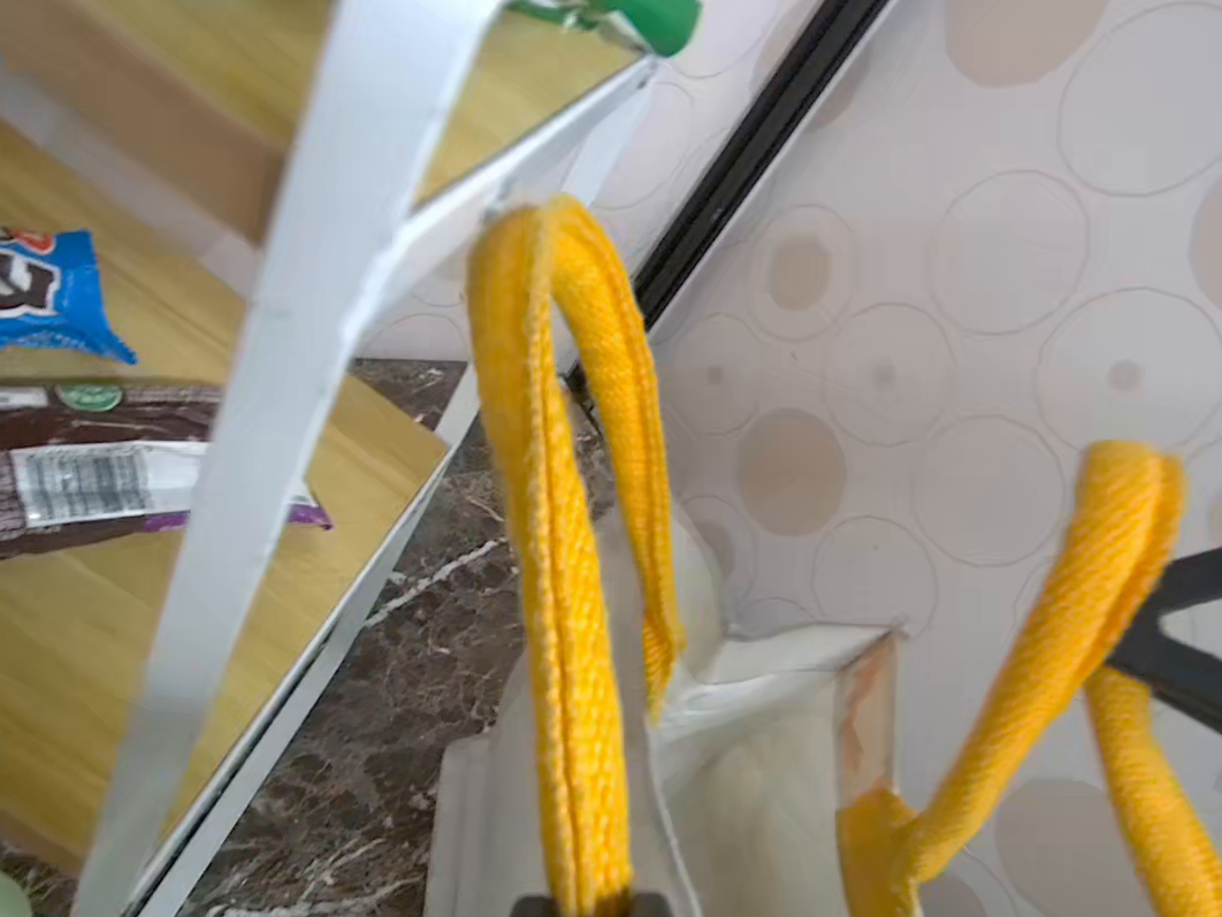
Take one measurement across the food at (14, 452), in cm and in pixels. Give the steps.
Actual size ≈ 4.6 cm
Opposite edges: (14, 554), (15, 385)
Size in pixels = √((15 - 14)² + (554 - 385)²) = 169 px
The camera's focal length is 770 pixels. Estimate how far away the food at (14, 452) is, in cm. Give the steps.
Distance from the camera = focal length · actual size / size in pixels = 770 · 4.6 / 169 = 21.0 cm
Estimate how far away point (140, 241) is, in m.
0.310
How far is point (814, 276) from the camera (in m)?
0.645
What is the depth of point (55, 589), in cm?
21.0
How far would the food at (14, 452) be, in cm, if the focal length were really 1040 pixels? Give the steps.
Distance from the camera = focal length · actual size / size in pixels = 1040 · 4.6 / 169 = 28.3 cm
